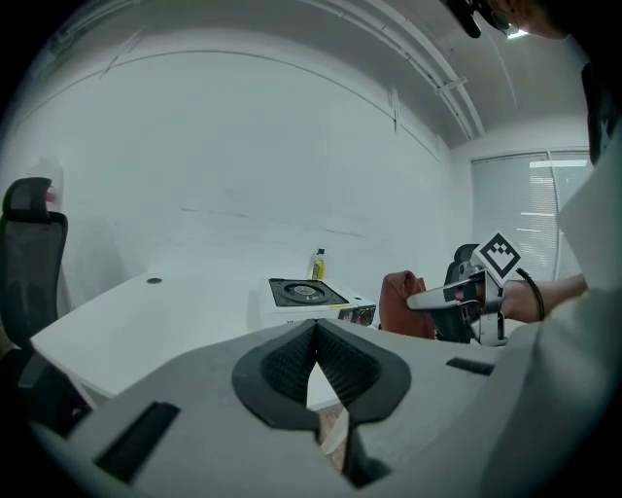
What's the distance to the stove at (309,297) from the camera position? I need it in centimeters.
approximately 42.6 centimeters
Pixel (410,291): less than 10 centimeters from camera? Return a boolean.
false
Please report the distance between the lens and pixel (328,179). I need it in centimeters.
approximately 78.8 centimeters
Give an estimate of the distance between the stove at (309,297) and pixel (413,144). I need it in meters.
approximately 1.665 meters
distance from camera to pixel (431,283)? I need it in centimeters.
approximately 143.1 centimeters
